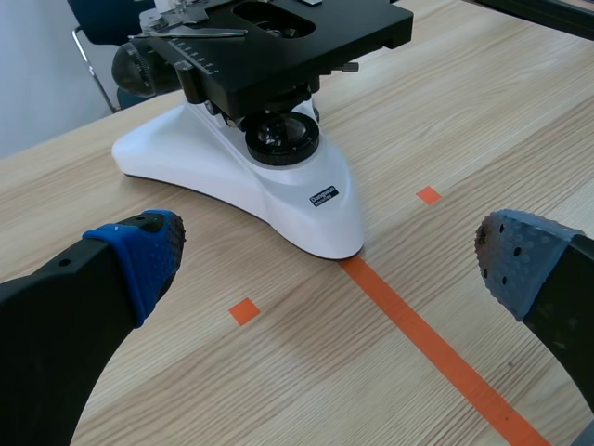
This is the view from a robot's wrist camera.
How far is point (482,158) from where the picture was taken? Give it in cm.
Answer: 39.8 centimeters
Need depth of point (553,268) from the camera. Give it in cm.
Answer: 8.2 centimeters
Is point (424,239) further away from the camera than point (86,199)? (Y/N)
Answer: N
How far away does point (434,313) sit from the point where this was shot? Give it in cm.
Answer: 29.0 centimeters
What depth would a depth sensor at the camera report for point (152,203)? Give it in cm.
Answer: 39.5 centimeters
